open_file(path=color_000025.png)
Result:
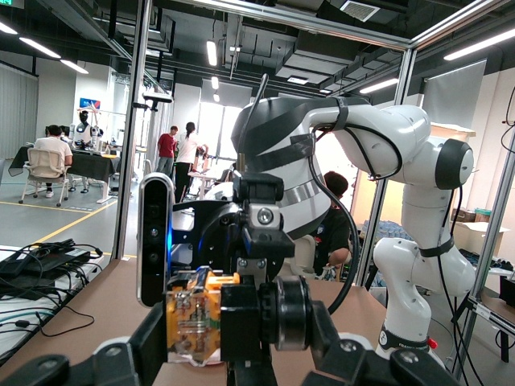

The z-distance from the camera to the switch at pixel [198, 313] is 13 centimeters.
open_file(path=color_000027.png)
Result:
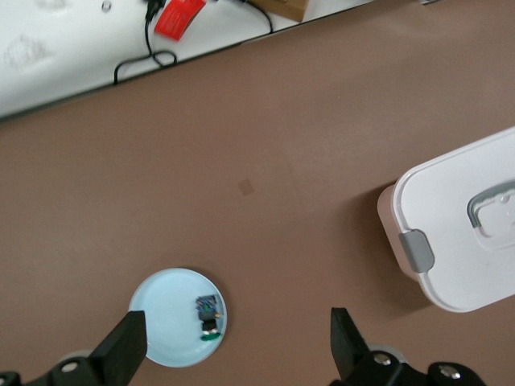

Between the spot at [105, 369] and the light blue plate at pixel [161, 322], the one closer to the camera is the spot at [105, 369].
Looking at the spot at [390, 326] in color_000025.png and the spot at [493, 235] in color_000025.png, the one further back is the spot at [493, 235] in color_000025.png.
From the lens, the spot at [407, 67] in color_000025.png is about 141 centimeters away.
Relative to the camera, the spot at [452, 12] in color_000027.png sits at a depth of 65 centimeters.
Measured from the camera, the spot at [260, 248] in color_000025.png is 17 centimeters away.
